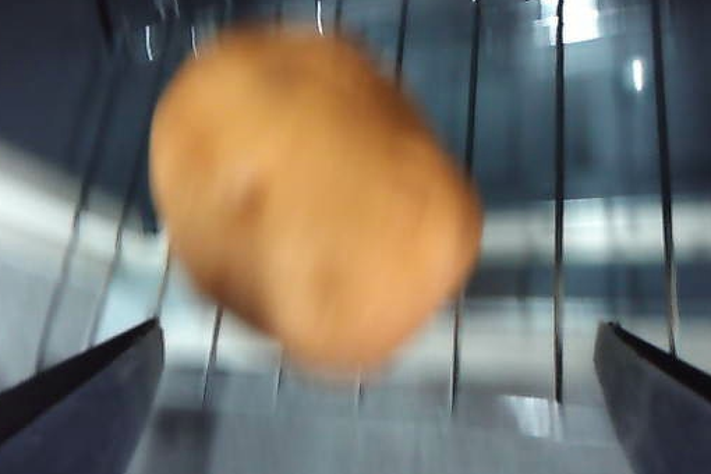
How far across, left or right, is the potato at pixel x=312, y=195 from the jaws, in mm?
13 mm to the left.

